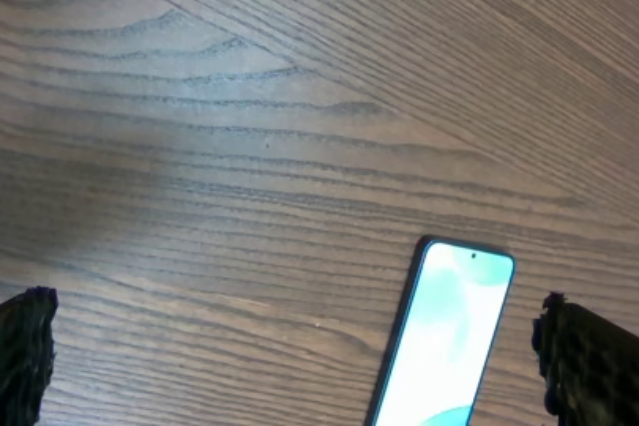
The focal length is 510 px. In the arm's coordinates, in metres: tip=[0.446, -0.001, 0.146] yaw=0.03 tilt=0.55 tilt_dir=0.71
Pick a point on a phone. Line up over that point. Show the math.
Phone: pixel (461, 270)
Spot straight below the gripper: (155, 179)
Gap right in the picture ≈ 0.175 m
Gap up in the picture ≈ -0.066 m
Picture right, in the arm's axes = (cos(yaw), sin(yaw)) = (cos(0.03), sin(0.03)) = (1.000, 0.030)
Picture up, in the arm's axes = (-sin(yaw), cos(yaw)) = (-0.030, 1.000)
Move = gap right × picture right + gap up × picture up = 0.175 × (1.000, 0.030) + (-0.066) × (-0.030, 1.000) = (0.177, -0.061) m
New position = tip + move = (0.446, -0.001) + (0.177, -0.061) = (0.623, -0.062) m
Length of the move = √(0.177² + (-0.061)²) = 0.187 m
Already lined up (within 0.02 m)? 0.187 ≥ 0.02, so no
